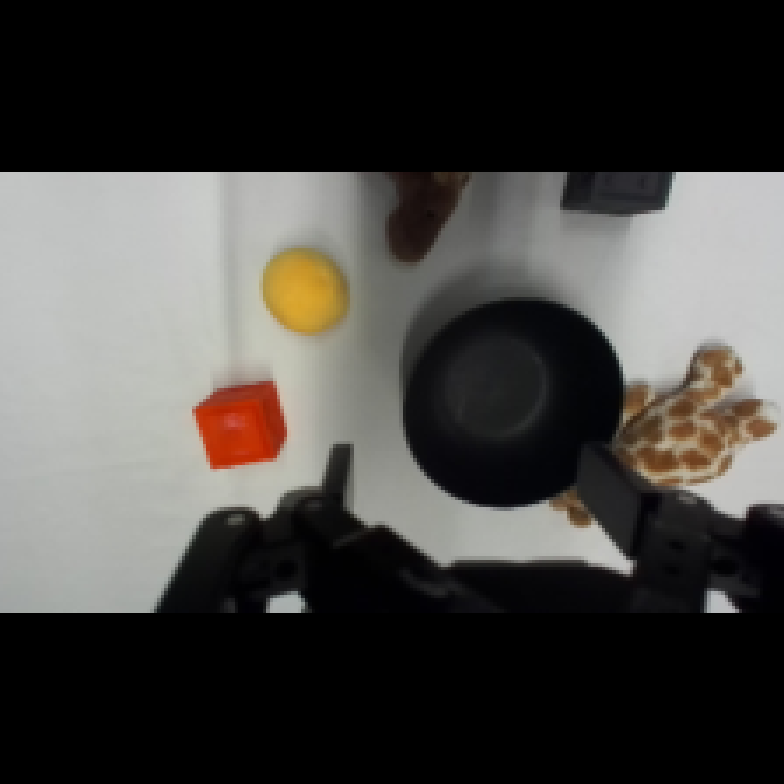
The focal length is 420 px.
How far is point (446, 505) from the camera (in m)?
0.430
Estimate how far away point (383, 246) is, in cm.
35.6
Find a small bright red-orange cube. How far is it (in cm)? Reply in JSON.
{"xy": [239, 425], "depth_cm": 34.4}
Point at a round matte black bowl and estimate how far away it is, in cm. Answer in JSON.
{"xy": [512, 400], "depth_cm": 39.2}
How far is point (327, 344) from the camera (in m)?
0.379
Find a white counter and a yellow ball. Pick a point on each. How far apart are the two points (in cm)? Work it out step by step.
White counter: pixel (106, 316), depth ≈ 36.7 cm
Yellow ball: pixel (306, 288), depth ≈ 31.0 cm
Gap in the image plane ≈ 18.5 cm
Depth gap = 36.7 - 31.0 = 5.7 cm
Total distance = sqrt(gap in the image plane^2 + depth gap^2) = sqrt(18.5^2 + 5.7^2) = 19.4 cm
